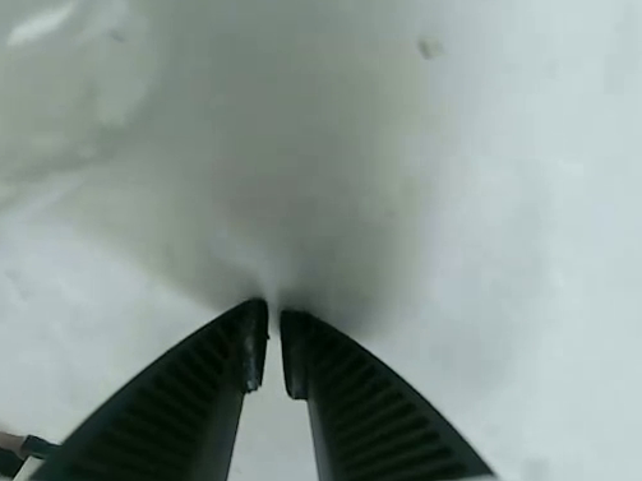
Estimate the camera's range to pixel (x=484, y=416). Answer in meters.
0.125
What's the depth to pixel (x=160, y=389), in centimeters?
10.0
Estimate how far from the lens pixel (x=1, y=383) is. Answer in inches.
7.3
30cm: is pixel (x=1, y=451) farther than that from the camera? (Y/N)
N
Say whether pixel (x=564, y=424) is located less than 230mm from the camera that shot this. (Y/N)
Y
